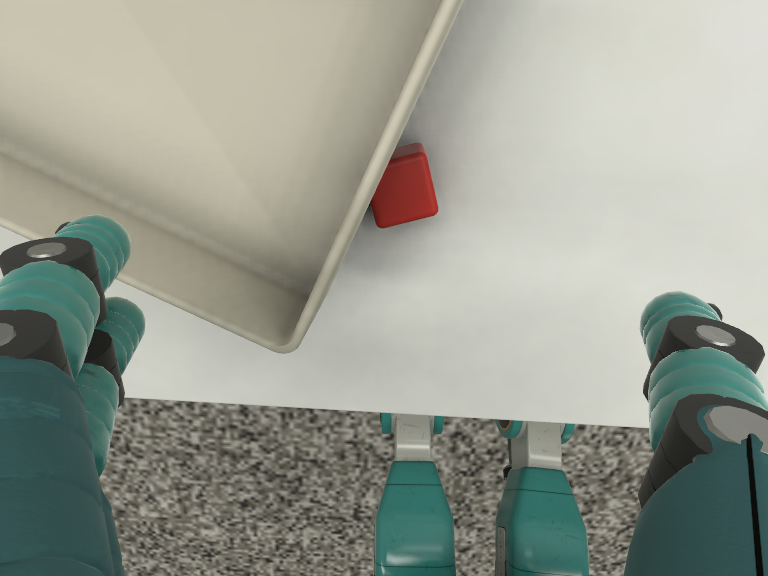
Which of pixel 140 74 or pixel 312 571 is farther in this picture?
pixel 312 571

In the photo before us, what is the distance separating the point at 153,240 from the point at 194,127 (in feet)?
0.161

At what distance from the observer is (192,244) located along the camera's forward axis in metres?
0.211

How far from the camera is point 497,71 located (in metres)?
0.207

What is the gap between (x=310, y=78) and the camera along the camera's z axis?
0.600 feet

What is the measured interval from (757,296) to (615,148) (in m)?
0.117

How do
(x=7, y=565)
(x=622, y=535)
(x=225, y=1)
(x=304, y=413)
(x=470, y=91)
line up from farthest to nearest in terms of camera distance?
(x=622, y=535), (x=304, y=413), (x=470, y=91), (x=225, y=1), (x=7, y=565)

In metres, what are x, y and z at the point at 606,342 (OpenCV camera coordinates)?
(0.122, 0.030, 0.266)

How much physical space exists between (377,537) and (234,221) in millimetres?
592

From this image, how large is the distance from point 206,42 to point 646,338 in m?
0.179

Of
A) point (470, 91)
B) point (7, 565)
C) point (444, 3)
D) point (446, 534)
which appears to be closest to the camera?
point (7, 565)

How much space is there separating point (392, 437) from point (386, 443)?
0.093 feet

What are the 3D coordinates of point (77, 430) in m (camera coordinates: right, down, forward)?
(-0.039, 0.018, 0.061)

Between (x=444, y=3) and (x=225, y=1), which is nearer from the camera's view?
(x=444, y=3)

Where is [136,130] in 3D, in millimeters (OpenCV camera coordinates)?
(-101, -64, 198)

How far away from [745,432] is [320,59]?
6.68 inches

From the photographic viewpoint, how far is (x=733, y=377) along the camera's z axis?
0.090 metres

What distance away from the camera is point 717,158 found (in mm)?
222

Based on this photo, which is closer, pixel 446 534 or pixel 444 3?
pixel 444 3

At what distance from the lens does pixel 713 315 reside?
0.381ft

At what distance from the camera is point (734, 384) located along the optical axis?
0.088 metres

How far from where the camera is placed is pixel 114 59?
0.618ft

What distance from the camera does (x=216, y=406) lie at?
1.330 metres
